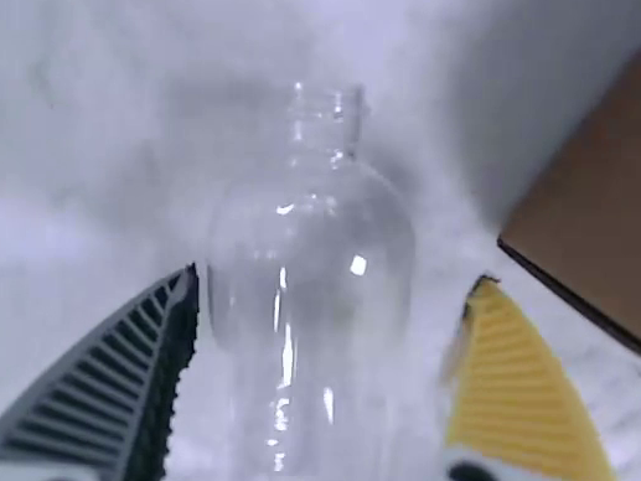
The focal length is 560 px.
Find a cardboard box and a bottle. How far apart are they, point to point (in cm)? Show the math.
Cardboard box: at (573, 232), depth ≈ 11.6 cm
Bottle: at (311, 244), depth ≈ 12.6 cm
Gap in the image plane ≈ 5.3 cm
Depth gap = 12.6 - 11.6 = 1.0 cm
Total distance = sqrt(gap in the image plane^2 + depth gap^2) = sqrt(5.3^2 + 1.0^2) = 5.4 cm
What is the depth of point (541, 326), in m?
0.145
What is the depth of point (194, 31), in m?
0.119
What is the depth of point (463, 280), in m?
0.140
